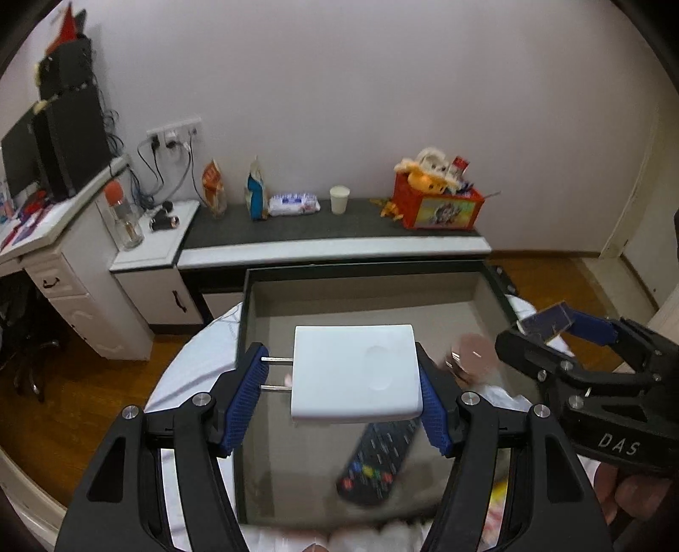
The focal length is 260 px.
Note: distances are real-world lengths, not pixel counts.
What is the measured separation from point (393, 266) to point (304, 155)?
832mm

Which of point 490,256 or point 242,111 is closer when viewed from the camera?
point 242,111

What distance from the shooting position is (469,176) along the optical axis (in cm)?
107.4

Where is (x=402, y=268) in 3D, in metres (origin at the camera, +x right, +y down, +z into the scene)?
(0.076, -0.012, 0.281)

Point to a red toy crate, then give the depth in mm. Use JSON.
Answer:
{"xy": [437, 204], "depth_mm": 892}

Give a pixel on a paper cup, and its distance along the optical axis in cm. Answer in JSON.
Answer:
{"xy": [340, 200], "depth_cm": 95.8}

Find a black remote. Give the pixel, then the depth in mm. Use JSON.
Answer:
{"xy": [378, 463], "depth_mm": 172}

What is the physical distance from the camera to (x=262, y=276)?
0.859ft

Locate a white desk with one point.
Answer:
[51,238]

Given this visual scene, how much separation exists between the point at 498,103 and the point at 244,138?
3.631 feet

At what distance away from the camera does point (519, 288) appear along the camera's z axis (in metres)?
1.339

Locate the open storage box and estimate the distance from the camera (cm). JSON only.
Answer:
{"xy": [251, 297], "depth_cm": 25.5}

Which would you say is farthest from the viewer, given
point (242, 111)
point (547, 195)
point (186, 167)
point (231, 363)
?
point (547, 195)

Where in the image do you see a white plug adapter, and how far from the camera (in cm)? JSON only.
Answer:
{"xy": [354, 374], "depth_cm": 9.5}

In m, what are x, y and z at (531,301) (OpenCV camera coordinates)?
(1.221, 0.133, 1.276)

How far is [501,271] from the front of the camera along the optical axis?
4.654 feet

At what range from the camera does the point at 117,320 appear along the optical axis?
73.7 centimetres

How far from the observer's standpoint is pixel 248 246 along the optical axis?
0.844 m

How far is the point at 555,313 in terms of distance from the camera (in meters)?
0.147

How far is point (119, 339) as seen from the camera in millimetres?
773

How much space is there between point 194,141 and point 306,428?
1.036 meters

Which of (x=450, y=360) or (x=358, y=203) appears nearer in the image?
(x=450, y=360)

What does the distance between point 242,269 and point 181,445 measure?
0.824 m
